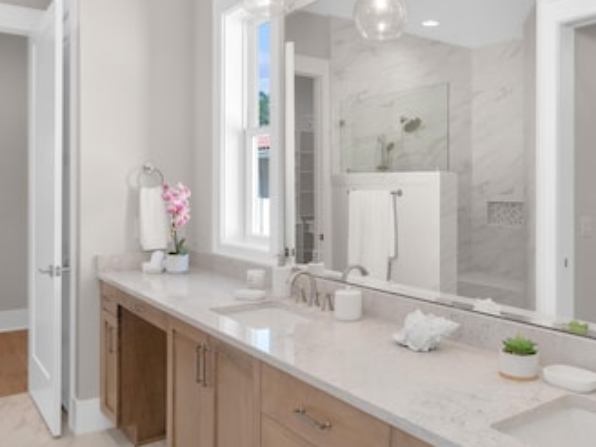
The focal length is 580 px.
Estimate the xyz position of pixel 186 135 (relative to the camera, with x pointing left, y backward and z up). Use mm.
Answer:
(669, -3688, 540)

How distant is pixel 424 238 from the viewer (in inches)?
76.0

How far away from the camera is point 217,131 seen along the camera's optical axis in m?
3.37

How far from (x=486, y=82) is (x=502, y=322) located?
2.30 ft

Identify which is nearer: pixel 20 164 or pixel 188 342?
pixel 188 342

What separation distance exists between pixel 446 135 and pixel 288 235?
1.08 meters

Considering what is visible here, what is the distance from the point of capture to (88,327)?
11.1ft

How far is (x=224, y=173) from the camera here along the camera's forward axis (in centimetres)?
334

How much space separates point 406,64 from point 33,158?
266 centimetres

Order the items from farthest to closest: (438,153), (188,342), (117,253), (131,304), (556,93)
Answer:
(117,253) > (131,304) > (188,342) > (438,153) > (556,93)

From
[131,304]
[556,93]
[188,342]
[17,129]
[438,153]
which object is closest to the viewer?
[556,93]

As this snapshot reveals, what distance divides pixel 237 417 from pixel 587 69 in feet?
4.65

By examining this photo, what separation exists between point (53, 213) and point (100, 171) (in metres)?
0.36

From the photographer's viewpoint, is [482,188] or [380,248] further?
[380,248]

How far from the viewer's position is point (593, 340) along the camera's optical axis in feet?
4.39

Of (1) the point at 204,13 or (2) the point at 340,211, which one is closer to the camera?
(2) the point at 340,211

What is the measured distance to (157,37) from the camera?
3.58 meters

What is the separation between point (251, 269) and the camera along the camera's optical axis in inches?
114

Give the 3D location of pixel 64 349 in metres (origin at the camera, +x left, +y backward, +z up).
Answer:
(1.35, -3.58, -0.75)

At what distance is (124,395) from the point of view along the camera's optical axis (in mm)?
3057

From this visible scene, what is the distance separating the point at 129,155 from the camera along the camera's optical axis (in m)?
3.49

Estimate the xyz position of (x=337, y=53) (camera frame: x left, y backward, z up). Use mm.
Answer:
(-169, -2375, 693)

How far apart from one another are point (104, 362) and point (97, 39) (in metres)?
1.78
